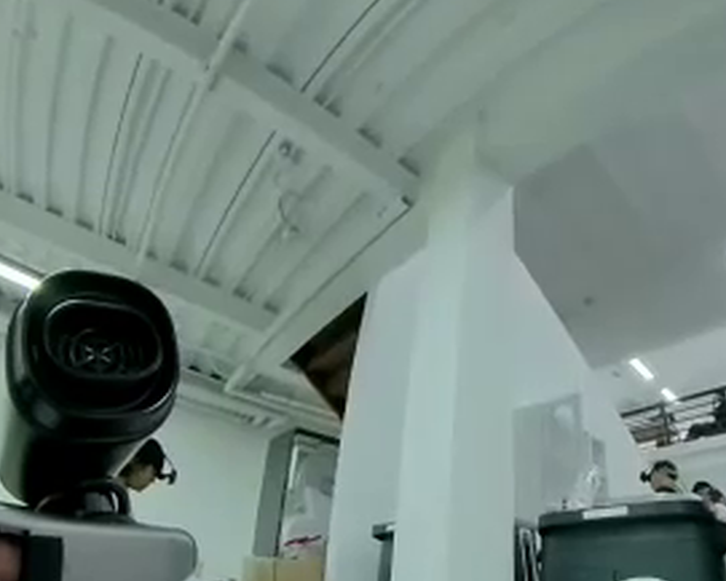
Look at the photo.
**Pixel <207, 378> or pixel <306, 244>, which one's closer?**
pixel <306, 244>

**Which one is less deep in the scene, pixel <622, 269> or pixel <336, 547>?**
pixel <336, 547>

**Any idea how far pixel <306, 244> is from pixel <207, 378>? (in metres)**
2.19

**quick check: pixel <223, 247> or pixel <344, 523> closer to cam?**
pixel <344, 523>

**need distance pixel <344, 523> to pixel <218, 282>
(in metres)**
2.05

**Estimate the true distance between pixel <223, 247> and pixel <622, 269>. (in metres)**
5.21

